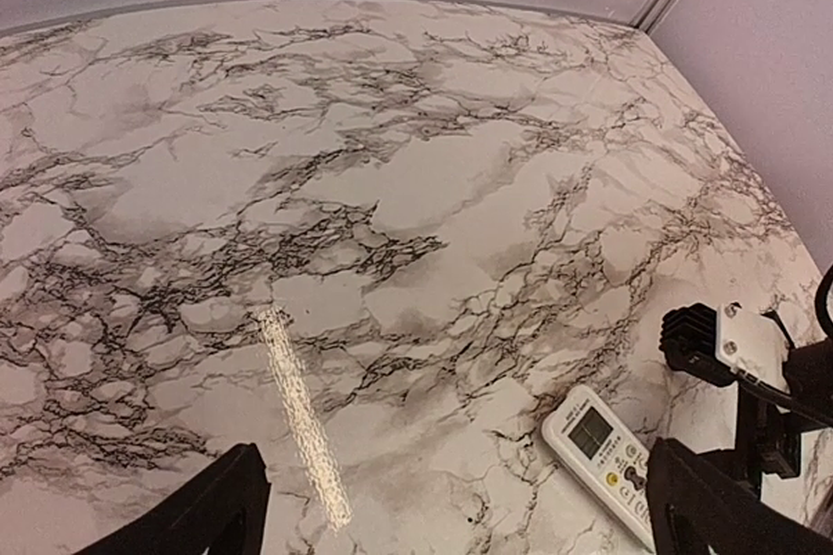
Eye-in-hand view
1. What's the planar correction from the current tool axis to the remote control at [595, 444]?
Move the gripper 88 millimeters right and 140 millimeters down.
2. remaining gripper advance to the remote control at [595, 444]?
122 millimeters more.
